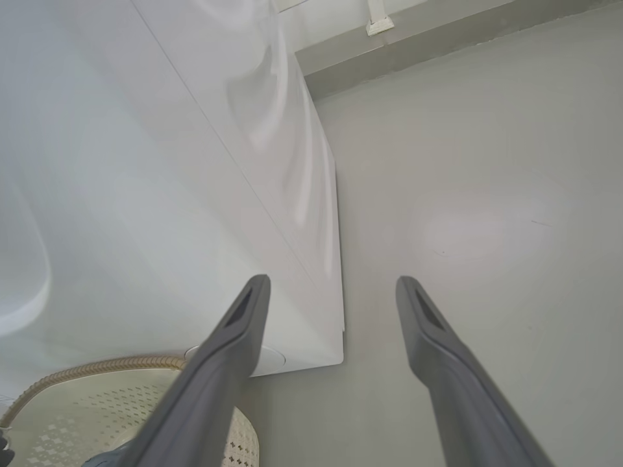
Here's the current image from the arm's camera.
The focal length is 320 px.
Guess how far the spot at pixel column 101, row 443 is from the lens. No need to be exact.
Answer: ~411 millimetres
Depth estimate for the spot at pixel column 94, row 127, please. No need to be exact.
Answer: ~154 millimetres
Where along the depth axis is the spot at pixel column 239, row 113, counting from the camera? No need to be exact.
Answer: ~250 millimetres
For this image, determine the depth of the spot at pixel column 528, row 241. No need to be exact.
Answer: ~415 millimetres
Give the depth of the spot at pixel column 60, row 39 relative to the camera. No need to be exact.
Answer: ~128 millimetres
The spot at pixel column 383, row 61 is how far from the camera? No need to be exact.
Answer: ~871 millimetres
